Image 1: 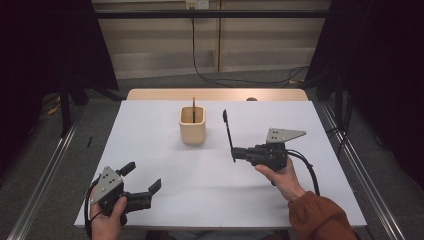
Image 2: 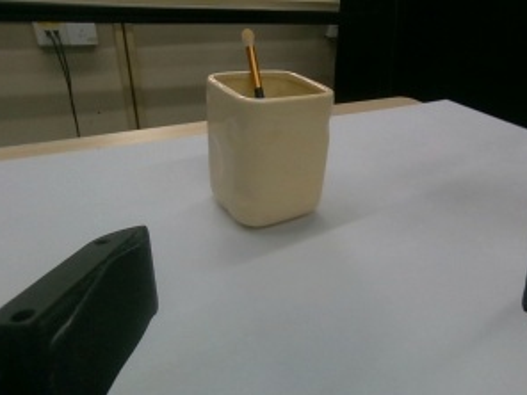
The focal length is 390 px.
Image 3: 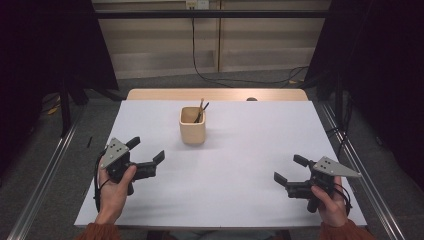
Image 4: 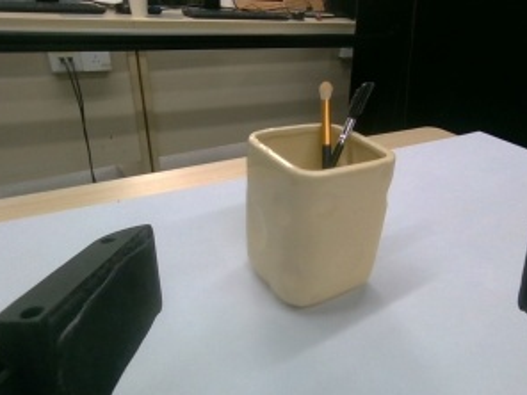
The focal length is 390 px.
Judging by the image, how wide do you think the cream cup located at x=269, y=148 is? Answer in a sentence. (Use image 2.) Side to side, the width of the cream cup located at x=269, y=148 is about 9.6 cm.
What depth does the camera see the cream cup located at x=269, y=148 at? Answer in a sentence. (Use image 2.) From where the picture was taken, the cream cup located at x=269, y=148 is about 27.7 cm away.
